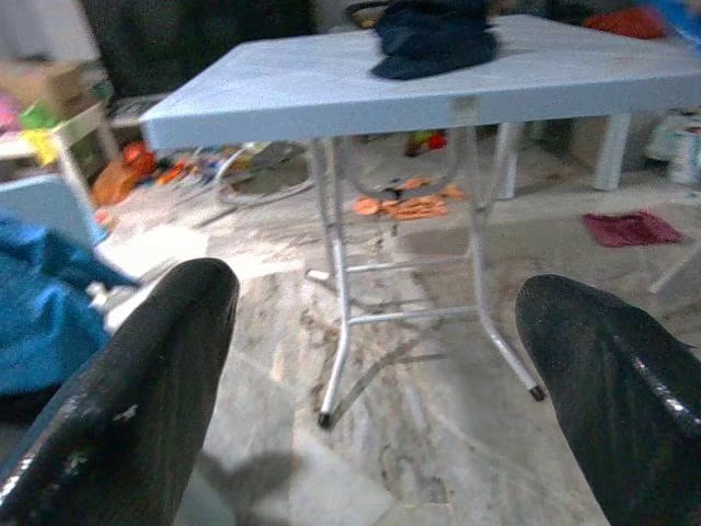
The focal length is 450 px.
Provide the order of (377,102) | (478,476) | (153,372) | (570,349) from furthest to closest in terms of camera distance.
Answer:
(478,476) > (377,102) > (570,349) > (153,372)

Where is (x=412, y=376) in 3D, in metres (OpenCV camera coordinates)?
(0.142, 0.276, 1.078)

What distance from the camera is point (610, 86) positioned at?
536 millimetres

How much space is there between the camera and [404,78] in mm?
595

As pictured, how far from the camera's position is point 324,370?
1.11 m

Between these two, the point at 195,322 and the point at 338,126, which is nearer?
the point at 195,322

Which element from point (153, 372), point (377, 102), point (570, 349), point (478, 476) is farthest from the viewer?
point (478, 476)

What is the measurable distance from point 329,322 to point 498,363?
46.3 cm

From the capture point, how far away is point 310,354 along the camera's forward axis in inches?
45.71

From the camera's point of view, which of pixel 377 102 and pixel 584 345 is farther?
pixel 377 102

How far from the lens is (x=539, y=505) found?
2.668 feet

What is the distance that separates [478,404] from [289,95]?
2.534 feet

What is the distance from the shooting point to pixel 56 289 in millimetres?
451

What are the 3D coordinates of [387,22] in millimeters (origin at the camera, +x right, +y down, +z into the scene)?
(52, -378, 692)

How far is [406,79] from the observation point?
1.955 feet

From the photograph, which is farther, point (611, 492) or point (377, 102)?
point (377, 102)

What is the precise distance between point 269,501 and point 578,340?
0.92m

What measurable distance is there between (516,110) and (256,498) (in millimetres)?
822

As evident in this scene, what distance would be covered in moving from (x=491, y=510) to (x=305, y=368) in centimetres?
52.4

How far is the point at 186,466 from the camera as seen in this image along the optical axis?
0.07m

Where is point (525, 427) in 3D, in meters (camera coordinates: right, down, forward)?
(0.363, 0.350, 0.936)

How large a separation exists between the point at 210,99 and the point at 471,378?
2.711 feet

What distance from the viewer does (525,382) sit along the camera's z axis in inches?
39.12
